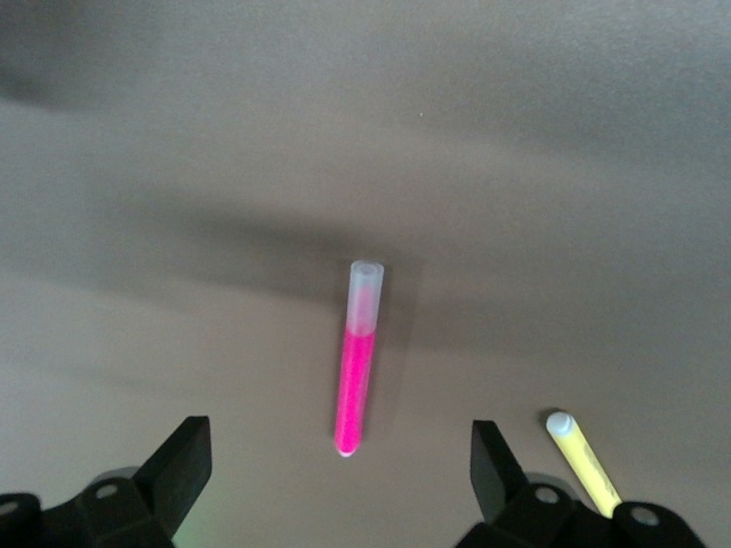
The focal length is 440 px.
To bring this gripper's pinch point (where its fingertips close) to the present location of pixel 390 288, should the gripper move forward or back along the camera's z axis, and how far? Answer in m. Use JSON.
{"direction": "forward", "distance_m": 0.054}

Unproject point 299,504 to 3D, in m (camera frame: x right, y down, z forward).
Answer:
(-0.050, 0.165, 0.322)

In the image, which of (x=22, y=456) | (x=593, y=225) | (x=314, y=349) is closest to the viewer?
(x=593, y=225)

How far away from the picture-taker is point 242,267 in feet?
0.716

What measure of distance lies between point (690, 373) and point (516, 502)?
0.603 ft

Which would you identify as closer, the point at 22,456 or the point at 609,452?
the point at 609,452

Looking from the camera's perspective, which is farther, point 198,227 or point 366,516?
point 366,516

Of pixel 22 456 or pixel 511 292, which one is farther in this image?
pixel 22 456

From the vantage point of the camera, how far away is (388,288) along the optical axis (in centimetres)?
21.8

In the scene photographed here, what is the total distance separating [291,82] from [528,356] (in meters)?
0.174

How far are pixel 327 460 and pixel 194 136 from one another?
0.215 m

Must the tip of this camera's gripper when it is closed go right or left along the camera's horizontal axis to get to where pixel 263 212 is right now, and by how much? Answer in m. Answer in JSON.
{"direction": "left", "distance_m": 0.038}

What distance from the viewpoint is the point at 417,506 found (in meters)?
0.311

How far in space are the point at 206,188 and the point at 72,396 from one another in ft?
0.603

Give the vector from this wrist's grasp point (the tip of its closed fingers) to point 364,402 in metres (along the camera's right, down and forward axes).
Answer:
(0.008, 0.010, 0.096)

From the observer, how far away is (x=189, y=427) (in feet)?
0.456

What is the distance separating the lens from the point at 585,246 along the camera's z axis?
19.7 centimetres

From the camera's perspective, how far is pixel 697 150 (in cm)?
17.1

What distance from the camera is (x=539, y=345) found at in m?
0.228

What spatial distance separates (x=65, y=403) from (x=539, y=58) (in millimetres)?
329

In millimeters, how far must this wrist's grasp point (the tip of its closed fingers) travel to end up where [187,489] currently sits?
54

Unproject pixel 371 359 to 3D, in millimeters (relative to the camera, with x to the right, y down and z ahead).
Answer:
(2, 44, 243)

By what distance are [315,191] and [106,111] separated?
3.63 inches

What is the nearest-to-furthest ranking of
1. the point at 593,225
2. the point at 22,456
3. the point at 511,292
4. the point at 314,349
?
the point at 593,225, the point at 511,292, the point at 314,349, the point at 22,456

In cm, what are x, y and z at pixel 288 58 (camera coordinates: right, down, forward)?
(-3.0, -8.3, 16.7)

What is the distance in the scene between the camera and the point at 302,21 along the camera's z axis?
159 millimetres

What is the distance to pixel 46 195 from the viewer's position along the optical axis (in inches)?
8.11
